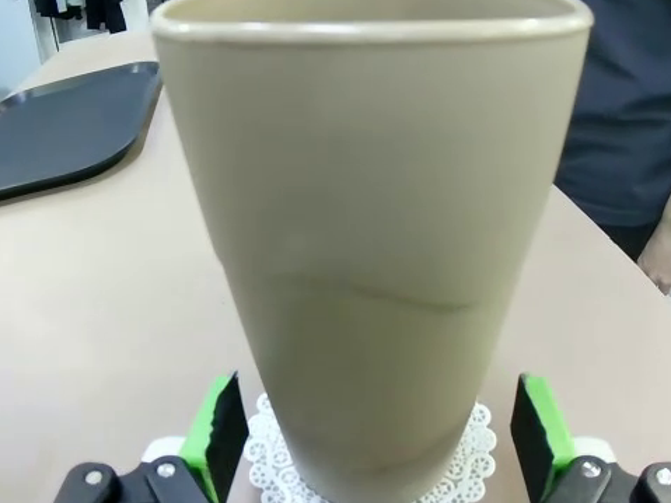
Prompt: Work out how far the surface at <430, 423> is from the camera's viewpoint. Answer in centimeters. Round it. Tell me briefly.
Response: 12 cm, roughly.

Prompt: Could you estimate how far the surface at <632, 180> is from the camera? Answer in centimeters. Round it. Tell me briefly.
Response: About 49 cm from the camera.

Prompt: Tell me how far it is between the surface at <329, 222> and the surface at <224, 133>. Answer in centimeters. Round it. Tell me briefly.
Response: Approximately 2 cm.

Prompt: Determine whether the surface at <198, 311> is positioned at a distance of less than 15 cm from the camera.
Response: No.

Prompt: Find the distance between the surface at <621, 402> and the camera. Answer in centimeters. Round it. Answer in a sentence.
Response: The depth is 19 cm.

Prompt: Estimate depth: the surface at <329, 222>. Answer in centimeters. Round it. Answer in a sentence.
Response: The depth is 8 cm.

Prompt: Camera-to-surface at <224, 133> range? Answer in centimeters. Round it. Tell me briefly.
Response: Maybe 7 cm.

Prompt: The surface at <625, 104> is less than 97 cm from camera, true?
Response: Yes.

